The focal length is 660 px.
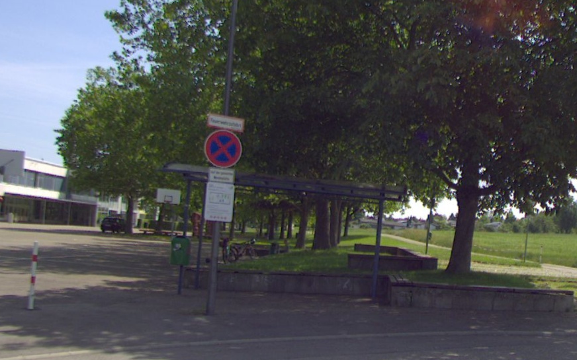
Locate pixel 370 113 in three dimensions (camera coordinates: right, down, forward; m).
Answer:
(1.40, -1.08, 11.17)

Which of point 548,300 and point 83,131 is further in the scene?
point 83,131

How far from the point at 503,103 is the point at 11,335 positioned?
9212 millimetres

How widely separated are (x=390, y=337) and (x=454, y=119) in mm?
4381

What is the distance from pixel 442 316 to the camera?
11.2 meters

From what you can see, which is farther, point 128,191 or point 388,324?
point 128,191

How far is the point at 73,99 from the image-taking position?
5959cm

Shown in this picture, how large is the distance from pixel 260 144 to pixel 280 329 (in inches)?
175

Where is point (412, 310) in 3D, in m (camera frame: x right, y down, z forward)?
(2.33, 2.34, 12.02)

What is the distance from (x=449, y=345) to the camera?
8797 mm

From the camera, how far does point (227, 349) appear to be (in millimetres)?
8348

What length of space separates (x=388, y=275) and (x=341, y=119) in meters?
3.97

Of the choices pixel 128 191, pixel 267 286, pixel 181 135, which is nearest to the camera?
pixel 267 286

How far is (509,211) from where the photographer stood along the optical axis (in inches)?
750

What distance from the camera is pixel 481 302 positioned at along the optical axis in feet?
40.8

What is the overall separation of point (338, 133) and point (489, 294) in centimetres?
431

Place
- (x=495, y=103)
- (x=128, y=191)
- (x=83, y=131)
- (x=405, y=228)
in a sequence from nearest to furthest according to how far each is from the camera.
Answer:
(x=495, y=103)
(x=83, y=131)
(x=128, y=191)
(x=405, y=228)

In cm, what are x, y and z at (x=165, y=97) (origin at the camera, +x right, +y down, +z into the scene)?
(-405, -262, 2297)

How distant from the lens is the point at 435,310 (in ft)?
39.5

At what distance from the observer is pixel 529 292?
40.5 feet

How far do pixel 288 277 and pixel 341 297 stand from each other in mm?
1608

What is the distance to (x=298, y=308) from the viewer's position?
11809 millimetres

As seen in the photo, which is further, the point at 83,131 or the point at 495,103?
the point at 83,131
